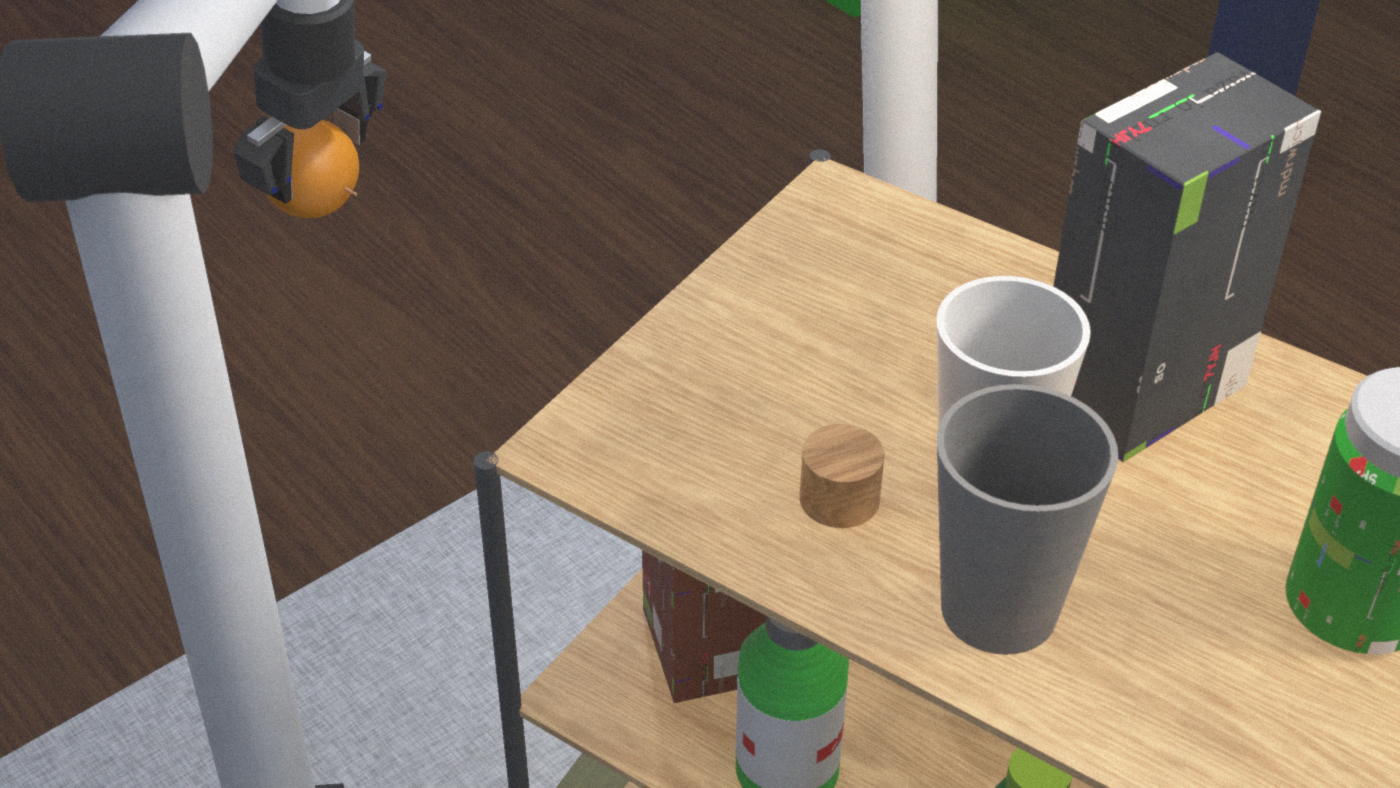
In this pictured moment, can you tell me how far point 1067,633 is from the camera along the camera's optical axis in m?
0.857

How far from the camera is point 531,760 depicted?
50.37 inches

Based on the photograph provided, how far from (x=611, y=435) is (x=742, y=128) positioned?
1998mm

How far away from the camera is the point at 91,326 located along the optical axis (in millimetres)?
2559

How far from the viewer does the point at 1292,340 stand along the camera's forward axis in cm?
255.1

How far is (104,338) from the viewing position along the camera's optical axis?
0.816 metres

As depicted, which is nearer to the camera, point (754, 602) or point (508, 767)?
point (754, 602)

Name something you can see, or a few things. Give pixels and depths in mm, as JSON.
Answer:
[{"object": "cup", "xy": [1013, 544], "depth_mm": 787}, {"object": "bottle", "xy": [789, 710], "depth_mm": 958}]

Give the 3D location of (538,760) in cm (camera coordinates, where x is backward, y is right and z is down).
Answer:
(-127.9, -10.8, 24.4)

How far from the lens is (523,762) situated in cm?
109.6

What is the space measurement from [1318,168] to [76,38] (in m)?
2.388

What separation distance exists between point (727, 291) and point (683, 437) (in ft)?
0.374

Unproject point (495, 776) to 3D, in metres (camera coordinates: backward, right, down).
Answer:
(-1.270, -0.135, 0.253)

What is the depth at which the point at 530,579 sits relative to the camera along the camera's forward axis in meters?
1.396

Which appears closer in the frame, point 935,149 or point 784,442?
point 784,442

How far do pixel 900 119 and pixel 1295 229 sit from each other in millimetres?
1637

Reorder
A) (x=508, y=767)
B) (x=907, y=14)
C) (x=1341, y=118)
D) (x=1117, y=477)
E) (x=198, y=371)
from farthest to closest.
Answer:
(x=1341, y=118)
(x=907, y=14)
(x=508, y=767)
(x=1117, y=477)
(x=198, y=371)

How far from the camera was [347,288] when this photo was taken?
8.593ft
